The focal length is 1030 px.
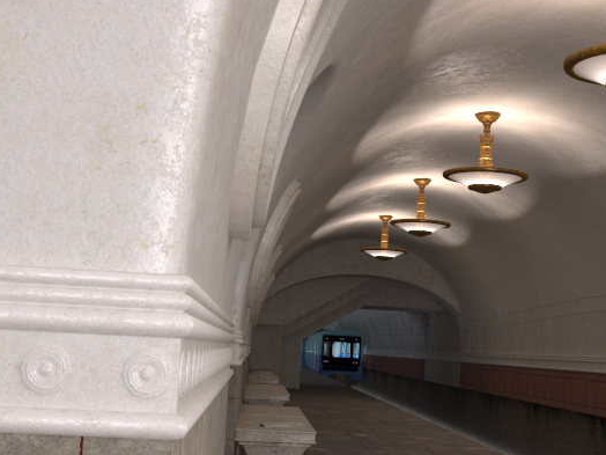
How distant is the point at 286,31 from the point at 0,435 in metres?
1.53

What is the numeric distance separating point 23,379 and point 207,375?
3.01 feet

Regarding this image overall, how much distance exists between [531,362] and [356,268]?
23.7 feet

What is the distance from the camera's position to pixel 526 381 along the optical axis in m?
20.4

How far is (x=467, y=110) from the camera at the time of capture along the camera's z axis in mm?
11996

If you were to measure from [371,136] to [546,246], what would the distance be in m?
6.40

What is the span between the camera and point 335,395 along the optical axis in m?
25.4

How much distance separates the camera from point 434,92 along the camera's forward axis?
35.0 ft

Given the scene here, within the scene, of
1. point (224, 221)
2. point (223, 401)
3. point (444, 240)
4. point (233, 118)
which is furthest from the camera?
point (444, 240)

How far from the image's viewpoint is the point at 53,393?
163 centimetres

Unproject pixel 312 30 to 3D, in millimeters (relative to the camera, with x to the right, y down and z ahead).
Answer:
(37, -726, 3820)

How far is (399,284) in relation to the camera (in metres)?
28.9

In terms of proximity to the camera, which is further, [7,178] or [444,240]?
[444,240]

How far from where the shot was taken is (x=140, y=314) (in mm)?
1632

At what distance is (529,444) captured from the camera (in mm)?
20256

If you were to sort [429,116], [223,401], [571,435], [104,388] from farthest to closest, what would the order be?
[571,435]
[429,116]
[223,401]
[104,388]

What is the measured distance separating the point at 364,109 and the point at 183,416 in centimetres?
811

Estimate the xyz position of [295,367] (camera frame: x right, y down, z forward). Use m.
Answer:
(-0.21, 3.90, 28.45)

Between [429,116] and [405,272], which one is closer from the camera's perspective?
[429,116]

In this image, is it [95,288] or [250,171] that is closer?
[95,288]

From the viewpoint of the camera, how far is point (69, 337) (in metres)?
1.64

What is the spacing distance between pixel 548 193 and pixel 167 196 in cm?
1389

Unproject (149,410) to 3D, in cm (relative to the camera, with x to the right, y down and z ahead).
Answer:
(-24, 29, 163)
